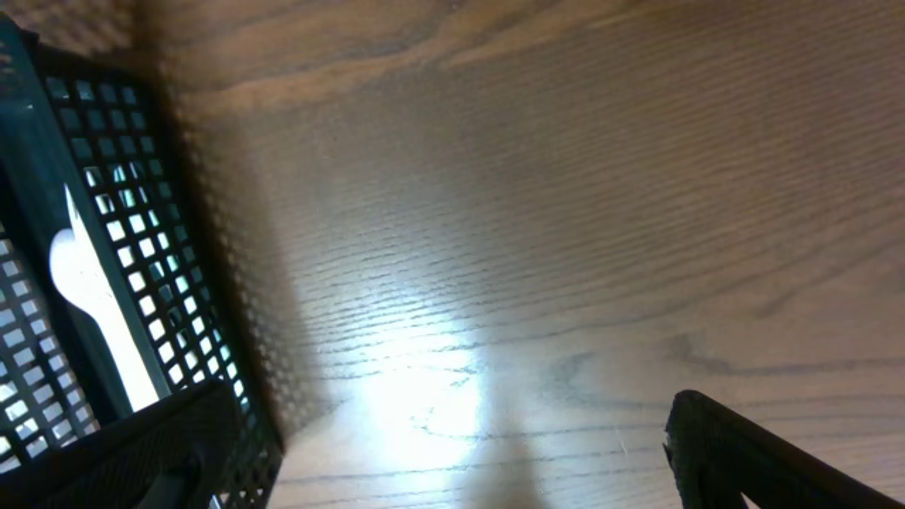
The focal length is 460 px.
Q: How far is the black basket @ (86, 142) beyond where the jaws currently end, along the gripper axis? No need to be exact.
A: 120 mm
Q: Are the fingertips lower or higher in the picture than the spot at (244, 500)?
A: higher
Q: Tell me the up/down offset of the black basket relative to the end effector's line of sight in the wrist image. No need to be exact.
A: up by 34 mm
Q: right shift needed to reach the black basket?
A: no
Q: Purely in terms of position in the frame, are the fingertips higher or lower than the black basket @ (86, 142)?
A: lower
